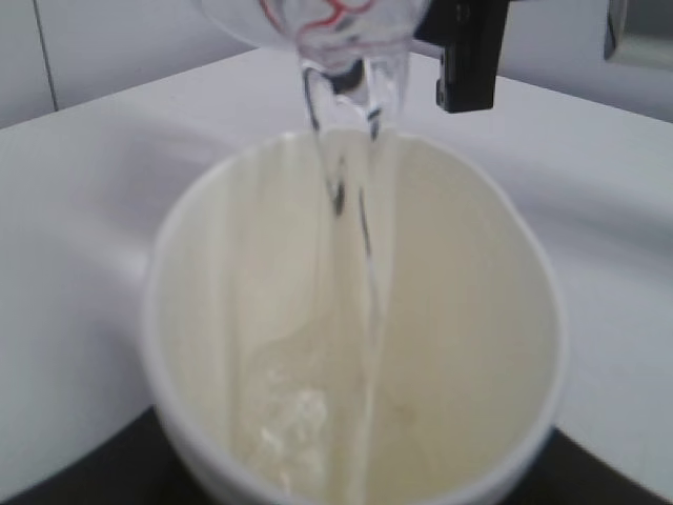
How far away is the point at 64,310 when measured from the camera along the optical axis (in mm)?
222

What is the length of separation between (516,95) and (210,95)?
321 mm

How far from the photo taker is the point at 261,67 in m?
0.518

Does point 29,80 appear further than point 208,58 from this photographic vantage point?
No

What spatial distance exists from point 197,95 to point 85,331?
0.901 ft

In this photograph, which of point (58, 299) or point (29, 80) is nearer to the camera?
point (58, 299)

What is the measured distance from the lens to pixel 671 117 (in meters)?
0.552

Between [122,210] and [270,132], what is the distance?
0.144m

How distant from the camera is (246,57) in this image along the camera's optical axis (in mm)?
542

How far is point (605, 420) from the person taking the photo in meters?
0.210

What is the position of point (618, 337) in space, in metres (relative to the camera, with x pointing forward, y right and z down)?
(0.253, 0.137, 0.049)

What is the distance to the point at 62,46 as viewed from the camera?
37.4cm

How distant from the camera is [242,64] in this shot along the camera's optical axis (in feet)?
1.698

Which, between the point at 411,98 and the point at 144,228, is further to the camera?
the point at 411,98

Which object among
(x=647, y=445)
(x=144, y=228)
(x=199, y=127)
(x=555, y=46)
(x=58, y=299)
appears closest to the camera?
(x=647, y=445)

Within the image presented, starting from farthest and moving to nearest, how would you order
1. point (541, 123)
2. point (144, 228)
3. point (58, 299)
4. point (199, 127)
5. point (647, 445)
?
point (541, 123), point (199, 127), point (144, 228), point (58, 299), point (647, 445)

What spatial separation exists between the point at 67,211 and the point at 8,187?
43 millimetres

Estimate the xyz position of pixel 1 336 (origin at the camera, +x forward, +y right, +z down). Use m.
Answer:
(0.207, -0.133, 0.040)

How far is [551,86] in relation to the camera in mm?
599

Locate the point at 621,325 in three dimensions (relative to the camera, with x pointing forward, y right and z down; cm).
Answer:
(26.0, 14.2, 4.5)

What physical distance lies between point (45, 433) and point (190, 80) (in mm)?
355

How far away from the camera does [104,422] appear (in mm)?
182

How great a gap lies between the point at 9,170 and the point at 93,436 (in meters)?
0.200
